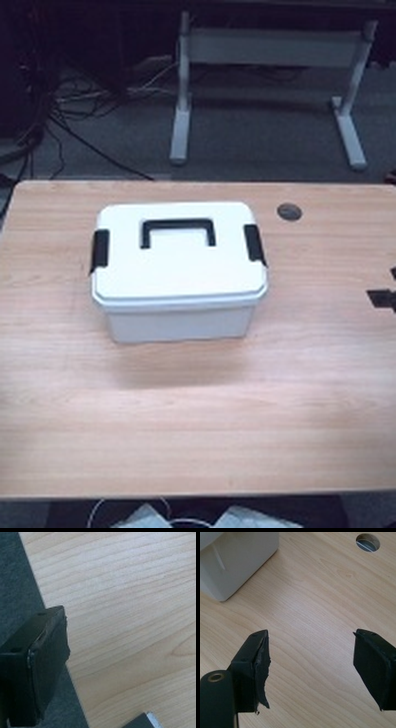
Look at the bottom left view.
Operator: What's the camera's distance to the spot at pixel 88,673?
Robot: approx. 17.5cm
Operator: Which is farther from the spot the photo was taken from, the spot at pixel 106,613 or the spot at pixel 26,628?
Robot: the spot at pixel 106,613
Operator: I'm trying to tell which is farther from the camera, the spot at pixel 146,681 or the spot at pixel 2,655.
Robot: the spot at pixel 146,681
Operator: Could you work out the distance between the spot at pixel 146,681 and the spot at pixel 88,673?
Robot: approx. 4.0cm
